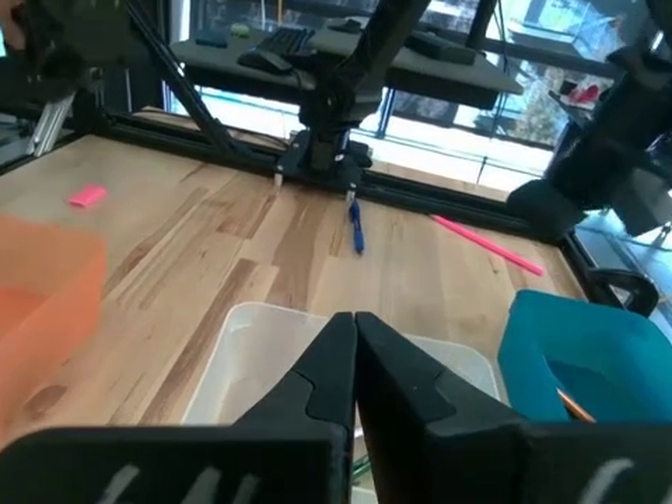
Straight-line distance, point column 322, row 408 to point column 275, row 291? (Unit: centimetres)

39.3cm or so.

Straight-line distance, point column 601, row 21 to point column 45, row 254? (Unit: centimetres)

358.5cm or so.

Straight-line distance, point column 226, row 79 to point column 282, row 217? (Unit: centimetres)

54.2cm or so.

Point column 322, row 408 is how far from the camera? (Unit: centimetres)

Around 6.2cm.

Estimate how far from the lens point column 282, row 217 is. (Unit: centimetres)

Close to 57.8cm.

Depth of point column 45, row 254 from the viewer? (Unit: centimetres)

Depth: 35.8cm.

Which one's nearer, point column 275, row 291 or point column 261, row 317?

Point column 261, row 317, it seems.

